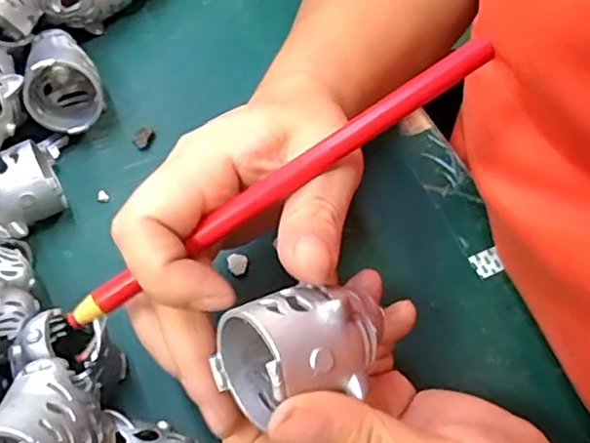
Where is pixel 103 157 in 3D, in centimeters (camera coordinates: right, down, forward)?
(-10.5, -3.5, 32.8)

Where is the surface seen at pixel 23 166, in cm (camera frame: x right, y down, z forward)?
(-13.0, -2.6, 28.7)

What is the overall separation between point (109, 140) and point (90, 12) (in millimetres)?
77

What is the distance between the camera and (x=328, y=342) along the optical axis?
17.0cm

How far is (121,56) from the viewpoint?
358mm

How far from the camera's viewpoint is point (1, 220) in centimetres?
28.7

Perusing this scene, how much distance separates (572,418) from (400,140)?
161 mm

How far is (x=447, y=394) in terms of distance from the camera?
9.24 inches

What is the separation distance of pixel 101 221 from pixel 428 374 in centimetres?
18.1

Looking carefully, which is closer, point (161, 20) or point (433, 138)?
point (433, 138)

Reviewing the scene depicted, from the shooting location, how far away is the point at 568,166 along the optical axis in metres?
0.231

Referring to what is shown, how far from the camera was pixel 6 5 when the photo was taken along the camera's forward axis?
0.962 ft

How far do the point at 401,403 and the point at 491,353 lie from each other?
2.47 inches

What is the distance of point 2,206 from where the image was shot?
28.2 centimetres

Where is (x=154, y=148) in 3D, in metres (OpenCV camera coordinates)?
(-0.077, -0.040, 0.331)

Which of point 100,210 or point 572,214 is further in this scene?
point 100,210

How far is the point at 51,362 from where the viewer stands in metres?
0.220

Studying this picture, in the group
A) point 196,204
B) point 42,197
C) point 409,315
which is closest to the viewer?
point 196,204

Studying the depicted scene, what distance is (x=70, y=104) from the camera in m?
0.341

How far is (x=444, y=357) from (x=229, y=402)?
12.4 cm

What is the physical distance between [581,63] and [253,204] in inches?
4.81

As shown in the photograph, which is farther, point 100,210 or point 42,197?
point 100,210

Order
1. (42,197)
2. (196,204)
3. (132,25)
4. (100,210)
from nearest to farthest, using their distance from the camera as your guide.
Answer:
(196,204) → (42,197) → (100,210) → (132,25)
